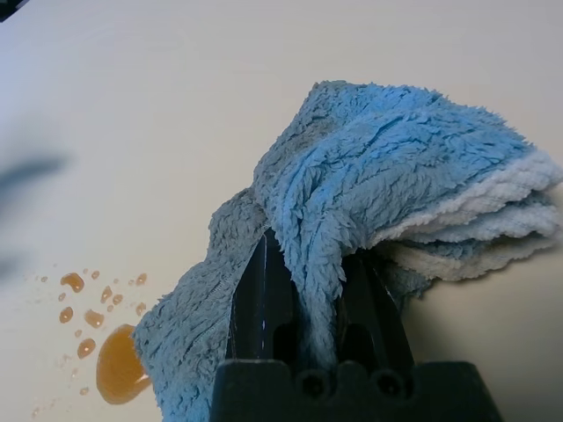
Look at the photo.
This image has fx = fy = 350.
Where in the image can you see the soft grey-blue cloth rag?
(387, 168)
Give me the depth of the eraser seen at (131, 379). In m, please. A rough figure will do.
Not in the image
